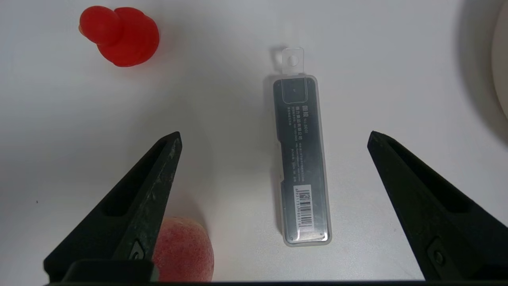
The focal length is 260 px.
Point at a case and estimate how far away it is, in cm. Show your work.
Pixel: (301, 159)
Edges: (291, 47), (308, 245)
Apparent size = √((308 − 291)² + (245 − 47)²) = 199 px
Actual size ≈ 15.9 cm
Distance from the camera = focal length × actual size ÷ apparent size = 260 × 15.9 ÷ 199 = 20.8 cm
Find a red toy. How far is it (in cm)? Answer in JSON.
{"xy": [119, 35], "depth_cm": 19.1}
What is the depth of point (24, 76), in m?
0.226
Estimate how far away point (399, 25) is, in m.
0.215
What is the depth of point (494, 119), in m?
0.206
